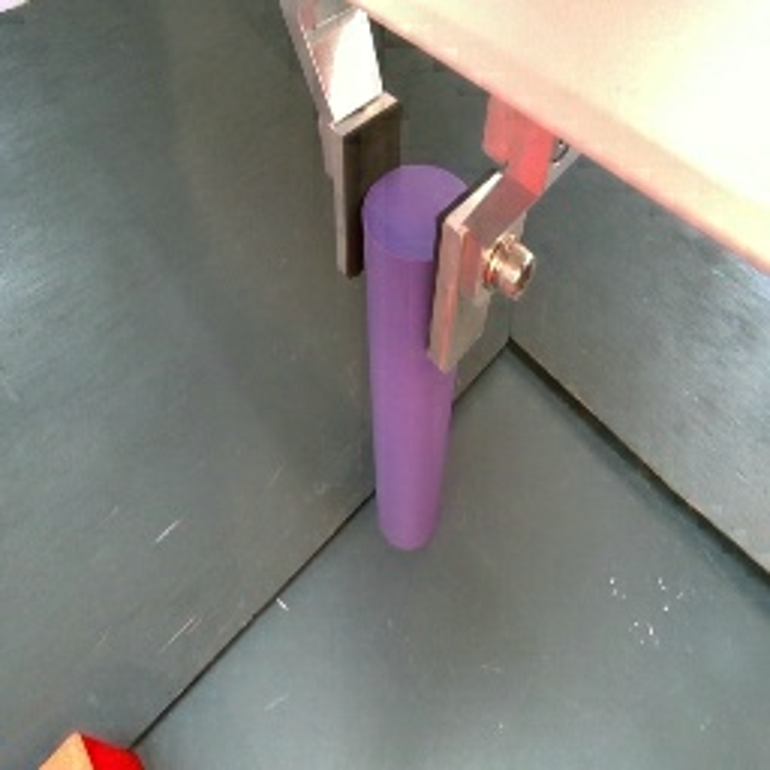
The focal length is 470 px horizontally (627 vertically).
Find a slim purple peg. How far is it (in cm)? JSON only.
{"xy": [410, 398], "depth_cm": 16.9}
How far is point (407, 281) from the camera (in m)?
0.13
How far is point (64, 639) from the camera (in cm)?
18.6
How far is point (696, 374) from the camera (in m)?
0.24
